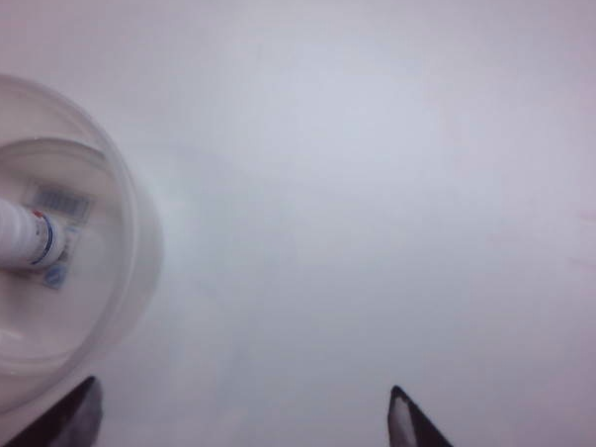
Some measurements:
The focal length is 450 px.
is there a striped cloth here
no
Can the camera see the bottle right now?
yes
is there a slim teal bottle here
no
